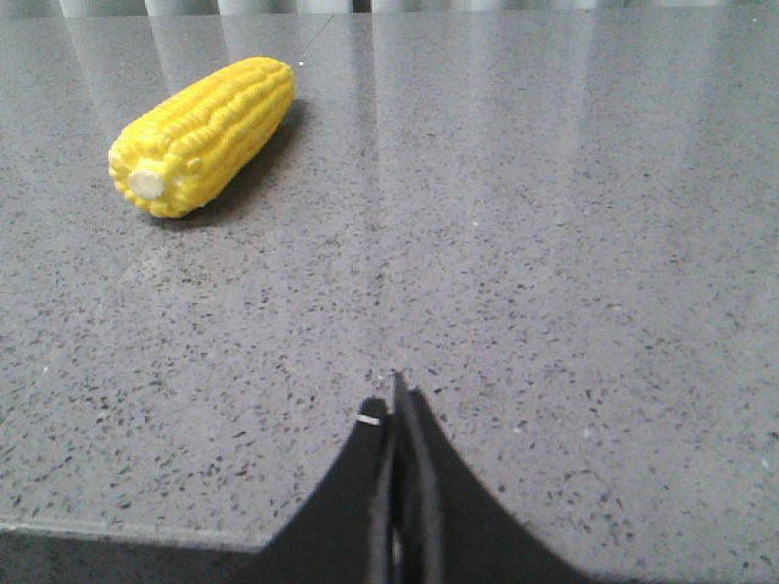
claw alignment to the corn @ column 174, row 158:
left by 96 millimetres, up by 27 millimetres
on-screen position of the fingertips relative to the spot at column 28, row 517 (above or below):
above
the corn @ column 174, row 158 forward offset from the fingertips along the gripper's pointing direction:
165 millimetres
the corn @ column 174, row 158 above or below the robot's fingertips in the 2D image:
above
